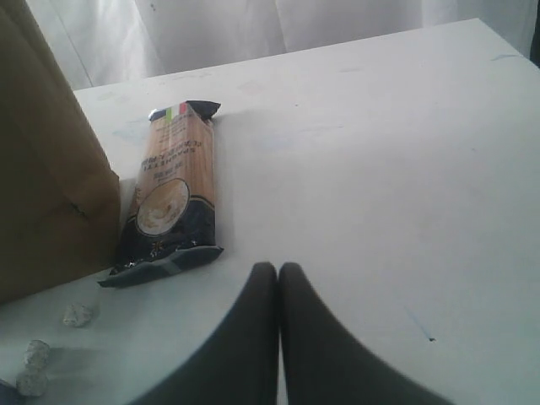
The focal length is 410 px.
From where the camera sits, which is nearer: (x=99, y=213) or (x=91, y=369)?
(x=91, y=369)

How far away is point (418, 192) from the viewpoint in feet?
1.238

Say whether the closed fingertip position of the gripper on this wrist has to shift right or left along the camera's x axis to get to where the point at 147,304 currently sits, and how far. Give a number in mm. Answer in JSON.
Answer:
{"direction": "left", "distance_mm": 99}

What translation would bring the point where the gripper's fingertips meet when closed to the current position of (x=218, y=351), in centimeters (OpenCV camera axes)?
(-1.1, -0.4, -4.6)

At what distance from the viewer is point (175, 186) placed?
396 millimetres

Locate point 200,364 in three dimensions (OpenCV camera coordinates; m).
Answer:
(-0.012, 0.030, 0.070)

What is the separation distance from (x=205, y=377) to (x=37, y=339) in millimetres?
327

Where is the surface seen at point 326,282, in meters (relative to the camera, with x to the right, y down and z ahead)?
(0.045, 0.075, 0.319)

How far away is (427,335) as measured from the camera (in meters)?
0.271

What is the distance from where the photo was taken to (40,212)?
0.327 m

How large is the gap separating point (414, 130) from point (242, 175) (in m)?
0.194

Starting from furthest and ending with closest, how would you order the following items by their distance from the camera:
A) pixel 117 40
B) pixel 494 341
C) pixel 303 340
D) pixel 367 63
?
pixel 117 40 → pixel 367 63 → pixel 494 341 → pixel 303 340

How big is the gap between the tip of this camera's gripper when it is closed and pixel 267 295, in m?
0.026

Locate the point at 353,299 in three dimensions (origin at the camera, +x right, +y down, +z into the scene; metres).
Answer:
(0.061, 0.083, 0.303)

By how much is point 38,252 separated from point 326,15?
23.45 inches

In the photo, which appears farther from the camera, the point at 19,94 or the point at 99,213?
the point at 99,213

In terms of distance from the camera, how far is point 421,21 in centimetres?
72.2

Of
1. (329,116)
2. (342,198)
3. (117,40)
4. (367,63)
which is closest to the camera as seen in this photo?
(342,198)

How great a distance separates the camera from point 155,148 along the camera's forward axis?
1.535 feet

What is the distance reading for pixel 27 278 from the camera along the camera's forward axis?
14.04 inches

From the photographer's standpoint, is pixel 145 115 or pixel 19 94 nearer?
pixel 19 94

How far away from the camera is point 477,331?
267 millimetres

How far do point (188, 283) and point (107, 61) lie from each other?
0.625m

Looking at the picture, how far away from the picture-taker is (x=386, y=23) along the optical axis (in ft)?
2.392

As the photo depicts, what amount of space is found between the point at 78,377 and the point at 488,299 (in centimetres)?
28.9

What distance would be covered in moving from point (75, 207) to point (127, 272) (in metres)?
0.069

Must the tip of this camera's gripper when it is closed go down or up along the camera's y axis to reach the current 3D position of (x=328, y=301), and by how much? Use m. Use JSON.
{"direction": "down", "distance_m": 0.052}
